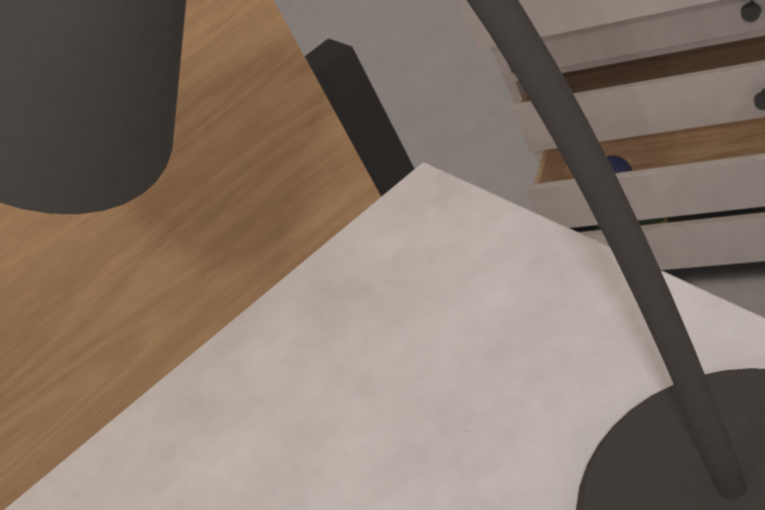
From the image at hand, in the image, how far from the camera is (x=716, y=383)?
47.7 centimetres

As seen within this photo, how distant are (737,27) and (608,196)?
128.4 centimetres

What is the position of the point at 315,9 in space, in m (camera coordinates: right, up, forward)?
(-0.195, 0.712, 3.079)

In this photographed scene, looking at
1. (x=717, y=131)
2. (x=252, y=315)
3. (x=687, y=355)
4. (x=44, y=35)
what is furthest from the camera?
(x=717, y=131)

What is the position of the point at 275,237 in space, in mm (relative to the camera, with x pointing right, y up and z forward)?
(-87, 15, 867)

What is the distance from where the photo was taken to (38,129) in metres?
0.312

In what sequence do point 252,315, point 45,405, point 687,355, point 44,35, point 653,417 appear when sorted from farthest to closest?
point 45,405 → point 252,315 → point 653,417 → point 687,355 → point 44,35

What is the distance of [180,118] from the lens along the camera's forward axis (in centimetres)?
78.7

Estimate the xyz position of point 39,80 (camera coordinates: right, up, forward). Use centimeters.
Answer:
(-9.8, 5.0, 30.4)

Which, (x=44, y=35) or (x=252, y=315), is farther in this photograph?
(x=252, y=315)

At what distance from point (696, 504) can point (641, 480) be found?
0.027m

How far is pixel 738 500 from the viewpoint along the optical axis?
431mm

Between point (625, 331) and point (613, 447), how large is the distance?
0.089 meters

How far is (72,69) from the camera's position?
11.95 inches

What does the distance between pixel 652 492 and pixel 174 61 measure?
0.881 feet

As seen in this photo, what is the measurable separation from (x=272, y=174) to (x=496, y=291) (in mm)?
293

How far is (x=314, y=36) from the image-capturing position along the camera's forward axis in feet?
9.664

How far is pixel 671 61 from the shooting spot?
171.1cm

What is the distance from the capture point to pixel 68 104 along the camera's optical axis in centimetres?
31.0

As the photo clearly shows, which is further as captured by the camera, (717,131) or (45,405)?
(717,131)

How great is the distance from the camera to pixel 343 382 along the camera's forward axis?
1.999 feet
